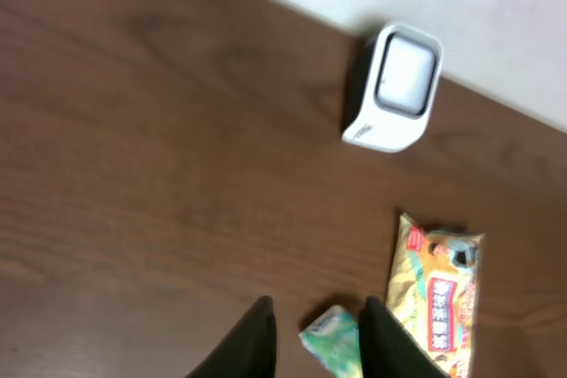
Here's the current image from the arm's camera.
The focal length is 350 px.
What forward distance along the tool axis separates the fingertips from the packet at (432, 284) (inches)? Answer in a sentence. Projected onto the approach axis, the distance from the fingertips to the packet at (432, 284) comes to 9.6 in.
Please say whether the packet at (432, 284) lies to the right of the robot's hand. yep
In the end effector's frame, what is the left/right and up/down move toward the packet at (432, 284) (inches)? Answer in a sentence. The sideways and vertical offset from the gripper's axis to the packet at (432, 284) is 5.4 in to the right and 7.9 in down.
